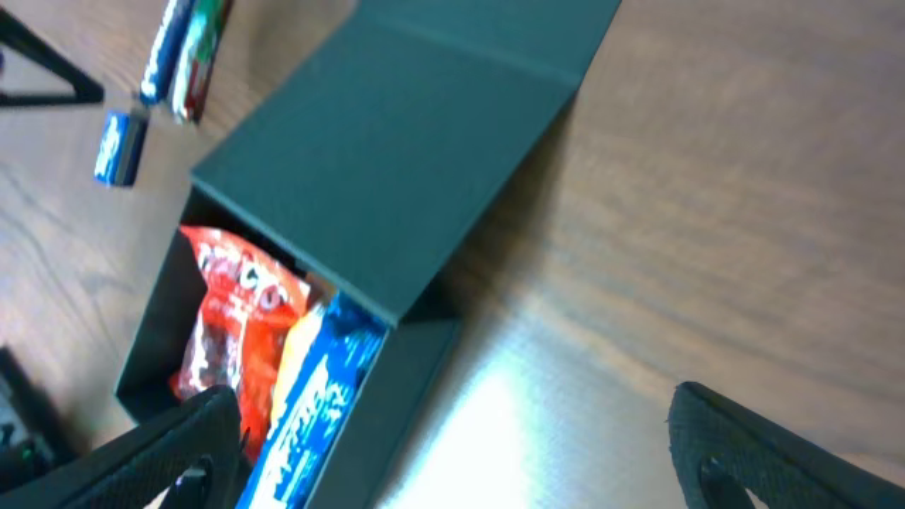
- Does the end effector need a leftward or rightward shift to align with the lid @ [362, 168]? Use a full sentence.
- In this image, the lid @ [362, 168] sits on the gripper's left.
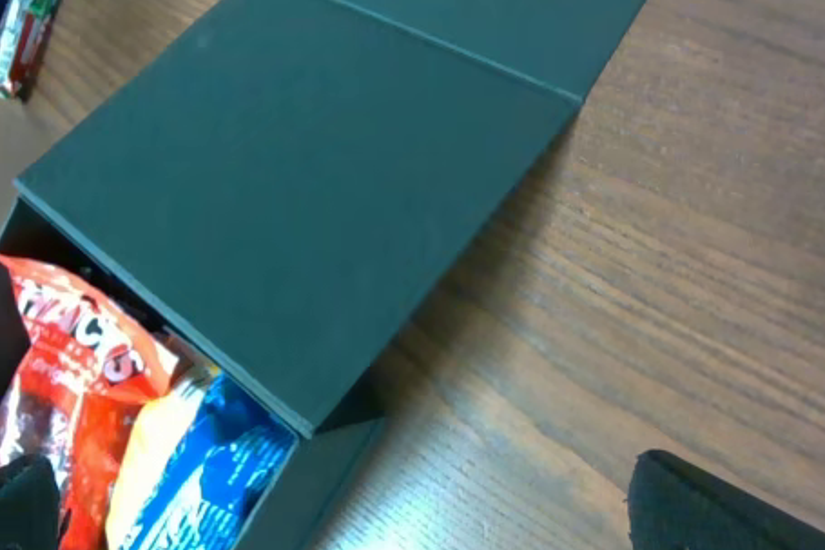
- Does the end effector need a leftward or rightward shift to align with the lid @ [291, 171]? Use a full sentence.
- In this image, the lid @ [291, 171] sits on the gripper's left.
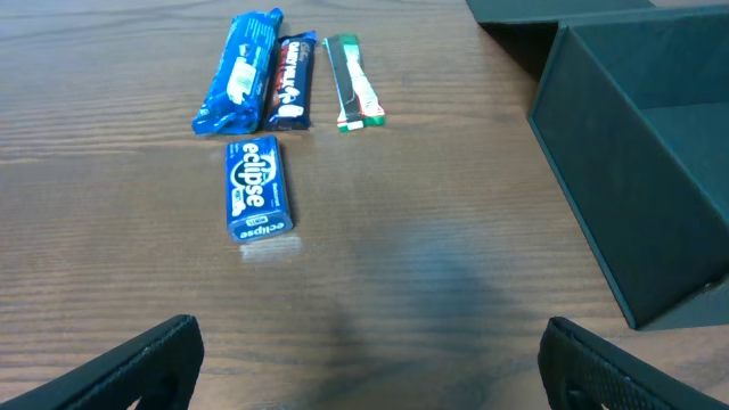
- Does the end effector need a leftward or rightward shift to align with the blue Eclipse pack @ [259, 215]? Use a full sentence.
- In this image, the blue Eclipse pack @ [259, 215] sits on the gripper's left.
